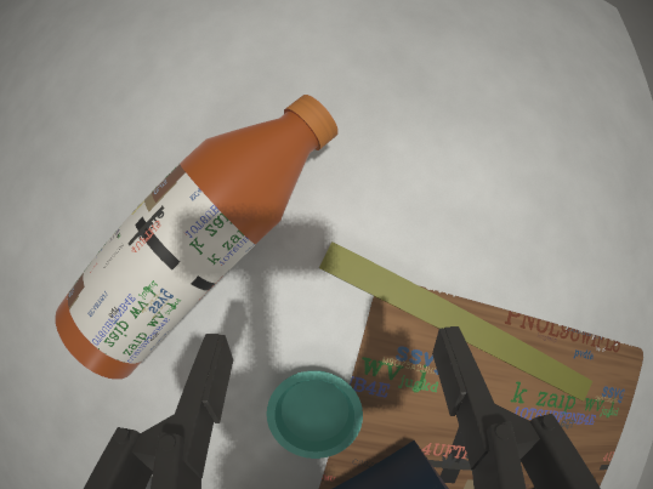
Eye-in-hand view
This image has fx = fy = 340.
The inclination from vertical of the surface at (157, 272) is 63°.
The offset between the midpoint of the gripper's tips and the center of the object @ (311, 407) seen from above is 5.5 centimetres.
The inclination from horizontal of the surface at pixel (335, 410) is 0°.
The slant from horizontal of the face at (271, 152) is 32°.
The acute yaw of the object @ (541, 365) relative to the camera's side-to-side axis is 27°.
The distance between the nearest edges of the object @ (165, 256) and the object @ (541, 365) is 3.2 centimetres.
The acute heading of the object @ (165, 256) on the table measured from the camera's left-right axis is 43°.
